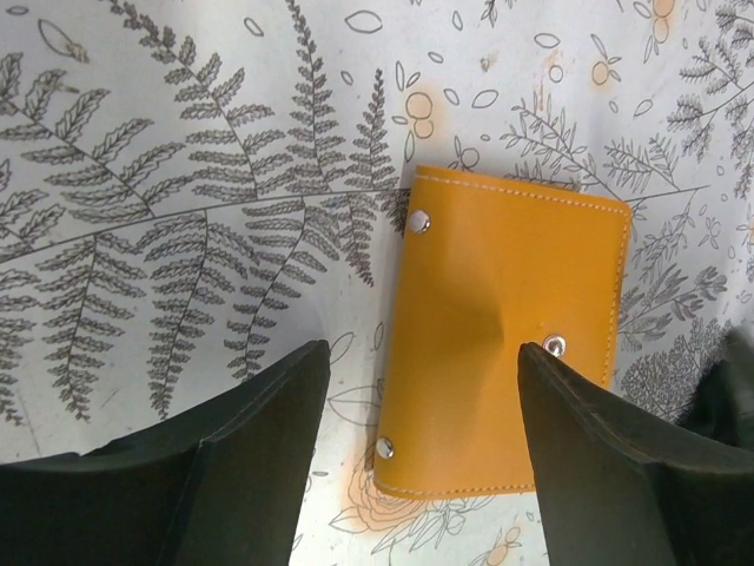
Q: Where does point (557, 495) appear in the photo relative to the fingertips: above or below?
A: Below
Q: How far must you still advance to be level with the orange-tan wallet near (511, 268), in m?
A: Roughly 0.024 m
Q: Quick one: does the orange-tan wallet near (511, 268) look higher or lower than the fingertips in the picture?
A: Higher
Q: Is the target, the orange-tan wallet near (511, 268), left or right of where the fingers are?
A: Right
